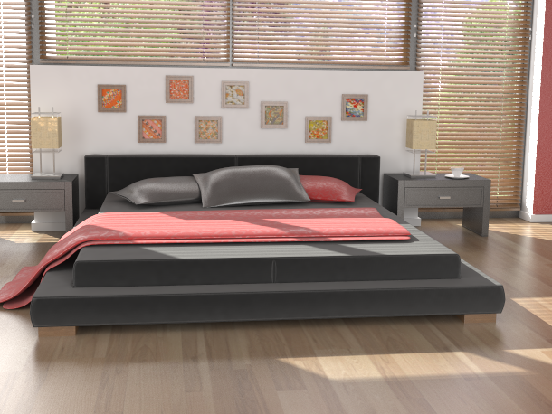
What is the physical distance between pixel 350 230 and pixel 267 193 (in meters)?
1.11

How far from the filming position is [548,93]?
636cm

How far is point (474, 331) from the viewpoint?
373 cm

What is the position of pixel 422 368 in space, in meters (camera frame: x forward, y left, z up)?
(3.25, -0.59, -0.65)

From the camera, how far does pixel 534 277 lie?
474 centimetres

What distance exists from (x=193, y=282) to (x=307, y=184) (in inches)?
73.1

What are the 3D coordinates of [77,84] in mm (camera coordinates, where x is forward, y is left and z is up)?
(5766, 1425, 880)

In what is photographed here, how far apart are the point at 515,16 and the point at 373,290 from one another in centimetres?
361

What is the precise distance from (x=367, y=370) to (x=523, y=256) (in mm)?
2437

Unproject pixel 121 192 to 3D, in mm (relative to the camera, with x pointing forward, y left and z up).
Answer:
(5305, 1016, 93)

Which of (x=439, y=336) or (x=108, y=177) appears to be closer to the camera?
(x=439, y=336)

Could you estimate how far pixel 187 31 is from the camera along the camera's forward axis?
20.0 feet

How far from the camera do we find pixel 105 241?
4.00m

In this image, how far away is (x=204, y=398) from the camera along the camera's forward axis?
9.63ft

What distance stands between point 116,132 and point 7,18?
45.6 inches

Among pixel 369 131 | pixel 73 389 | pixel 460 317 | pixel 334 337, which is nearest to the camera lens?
pixel 73 389

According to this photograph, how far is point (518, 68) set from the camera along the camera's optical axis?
6.54 metres

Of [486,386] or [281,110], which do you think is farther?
[281,110]

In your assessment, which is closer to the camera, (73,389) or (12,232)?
(73,389)

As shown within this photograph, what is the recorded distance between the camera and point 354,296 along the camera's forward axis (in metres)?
3.72

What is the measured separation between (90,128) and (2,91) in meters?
0.79

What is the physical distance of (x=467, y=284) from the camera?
383 centimetres

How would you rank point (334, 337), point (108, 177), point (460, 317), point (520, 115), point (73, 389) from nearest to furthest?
point (73, 389) → point (334, 337) → point (460, 317) → point (108, 177) → point (520, 115)
